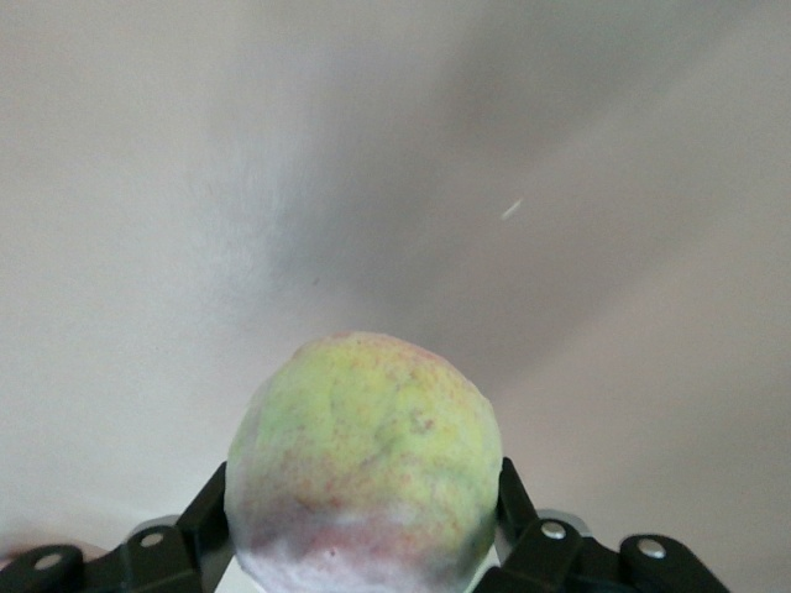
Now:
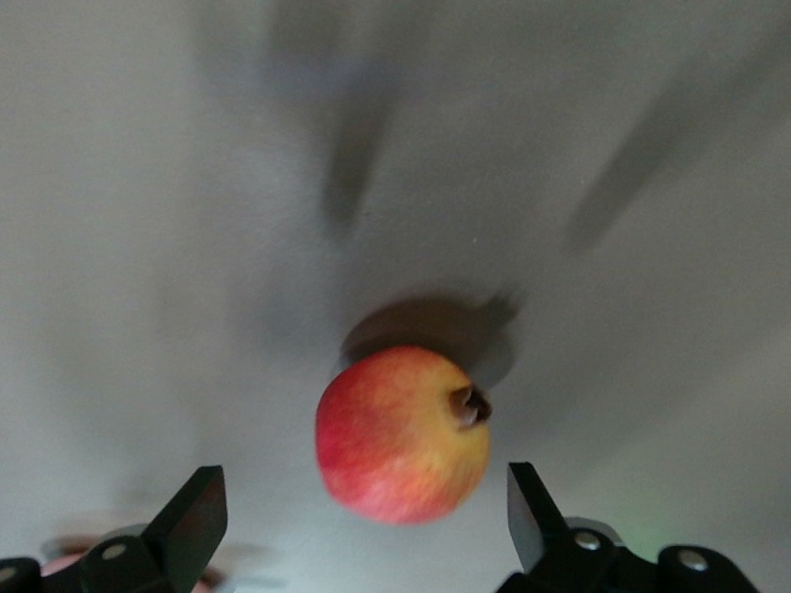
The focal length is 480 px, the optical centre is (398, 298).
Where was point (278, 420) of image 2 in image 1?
hidden
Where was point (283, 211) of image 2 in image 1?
[248, 395]
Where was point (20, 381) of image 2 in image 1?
[51, 440]
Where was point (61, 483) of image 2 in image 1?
[41, 503]
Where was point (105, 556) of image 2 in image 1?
on the gripper
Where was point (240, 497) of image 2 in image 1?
hidden
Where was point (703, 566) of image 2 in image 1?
on the gripper
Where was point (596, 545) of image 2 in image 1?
on the gripper
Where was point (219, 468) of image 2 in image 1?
on the gripper
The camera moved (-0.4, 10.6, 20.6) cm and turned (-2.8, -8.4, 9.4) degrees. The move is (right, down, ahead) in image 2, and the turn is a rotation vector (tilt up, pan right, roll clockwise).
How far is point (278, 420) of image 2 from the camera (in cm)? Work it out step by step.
Same point in image 1: hidden, so can't triangulate
Estimated depth ≈ 28.6 cm
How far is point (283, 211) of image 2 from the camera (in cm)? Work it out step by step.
Same point in image 1: (248, 395)
Lens distortion: small
With the camera's turn undone = (248, 395) rotated by (2.8, 8.4, -9.4) degrees = (338, 385)
Disparity in y = 385 − 211 = 174 px
Pixels from centre = 385 − 298 = 87 px
Depth = (focal length × move down − pixels from centre × move ahead) / disparity = (480 × 10.6 − 87 × 20.6) / 174 = (5088 − 1792.2) / 174 = 3295.8 / 174 = 18.9 cm
